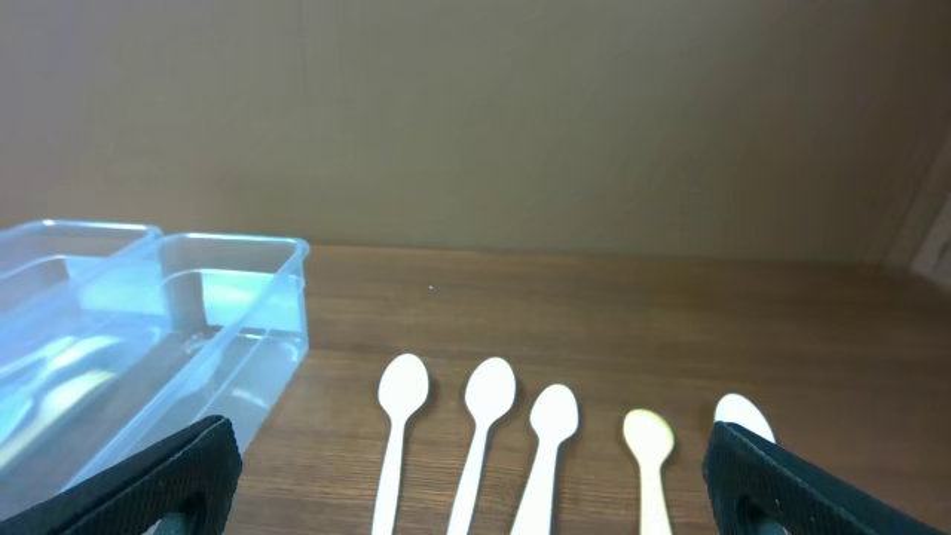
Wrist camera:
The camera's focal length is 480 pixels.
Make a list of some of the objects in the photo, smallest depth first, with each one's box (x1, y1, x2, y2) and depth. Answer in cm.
- white plastic spoon: [623, 409, 675, 535]; 33.4 cm
- white plastic spoon: [511, 383, 578, 535]; 34.8 cm
- white plastic spoon: [447, 357, 516, 535]; 37.2 cm
- white plastic spoon: [371, 354, 429, 535]; 37.6 cm
- clear plastic bin: [0, 220, 162, 331]; 42.7 cm
- clear plastic bin: [0, 233, 309, 519]; 44.2 cm

